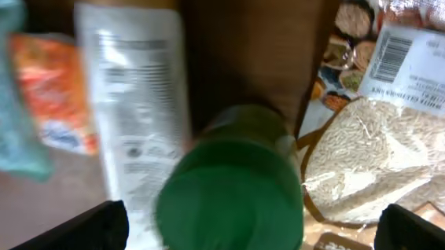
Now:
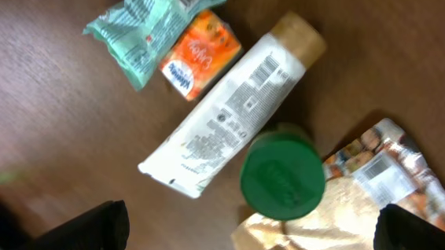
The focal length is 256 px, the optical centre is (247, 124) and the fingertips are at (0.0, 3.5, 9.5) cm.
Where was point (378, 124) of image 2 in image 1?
out of view
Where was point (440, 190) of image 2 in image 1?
out of view
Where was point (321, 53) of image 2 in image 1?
out of view
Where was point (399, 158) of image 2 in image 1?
[420, 18]
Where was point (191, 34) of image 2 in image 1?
[28, 81]
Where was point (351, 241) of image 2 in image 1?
[420, 181]
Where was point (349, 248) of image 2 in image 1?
[422, 191]
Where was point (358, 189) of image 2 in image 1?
[384, 105]
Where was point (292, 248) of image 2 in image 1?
[345, 228]
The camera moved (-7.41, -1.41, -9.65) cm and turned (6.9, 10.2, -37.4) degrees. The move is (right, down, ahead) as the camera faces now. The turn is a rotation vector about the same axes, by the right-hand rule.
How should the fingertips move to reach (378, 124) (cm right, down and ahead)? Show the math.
In image 1: out of view, so can't triangulate
Depth ≈ 25.0 cm
Right of the camera = (x - centre x) · depth / focal length = (378 - 247) · 25.0 / 256 = 12.8 cm
Down from the camera = (y - centre y) · depth / focal length = (124 - 124) · 25.0 / 256 = 0.0 cm
Offset = (right, down, depth) - fingertips = (12.8, 0.0, 25.0) - (0.0, 3.5, 9.5) = (12.8, -3.5, 15.5) cm
If I closed now, would that point be between the fingertips? no
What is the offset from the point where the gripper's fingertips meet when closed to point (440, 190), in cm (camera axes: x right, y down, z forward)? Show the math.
In image 1: out of view, so can't triangulate
Depth ≈ 24.6 cm
Right of the camera ≈ 18.8 cm
Down from the camera ≈ 6.5 cm
Offset = (right, down, depth) - fingertips = (18.8, 6.5, 24.6) - (0.0, 3.5, 9.5) = (18.8, 3.0, 15.1) cm
If I closed now, would that point be between the fingertips? no
